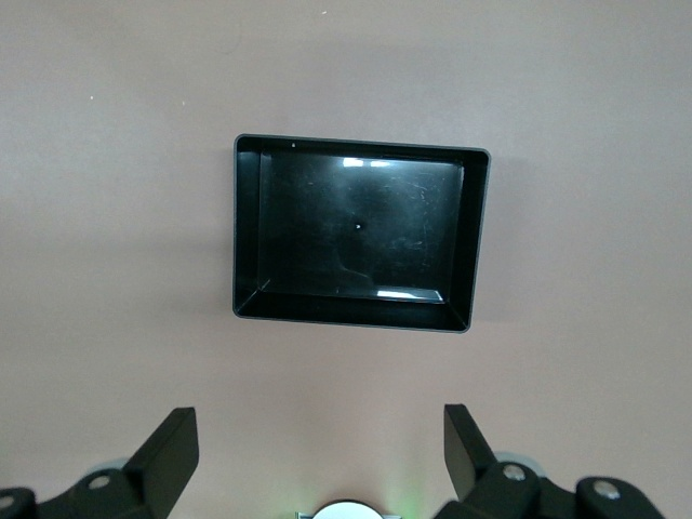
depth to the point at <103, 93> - 24.0 inches
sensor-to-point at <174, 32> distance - 23.2 inches
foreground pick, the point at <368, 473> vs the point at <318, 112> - the point at <318, 112>
